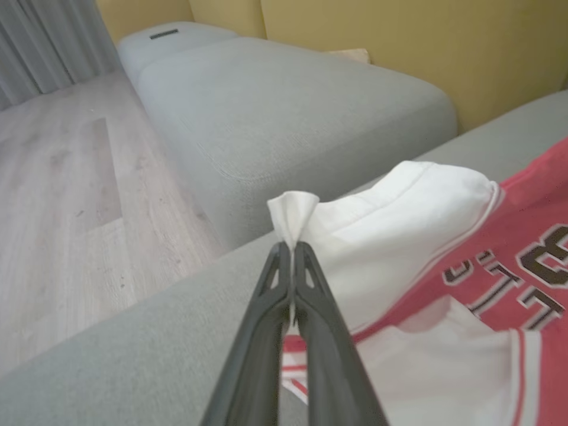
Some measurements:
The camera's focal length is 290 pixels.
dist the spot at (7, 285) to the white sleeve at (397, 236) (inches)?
Roughly 46.4 inches.
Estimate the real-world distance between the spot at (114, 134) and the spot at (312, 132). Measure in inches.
Roughly 59.5 inches.
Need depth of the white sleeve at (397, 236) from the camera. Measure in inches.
Roughly 5.6 inches.
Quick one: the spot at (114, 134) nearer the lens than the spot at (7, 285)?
No.
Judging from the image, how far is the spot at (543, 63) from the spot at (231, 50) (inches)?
Roughly 36.1 inches.
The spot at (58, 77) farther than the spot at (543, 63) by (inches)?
Roughly 84.0 inches.
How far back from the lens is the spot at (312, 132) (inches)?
Roughly 21.1 inches.
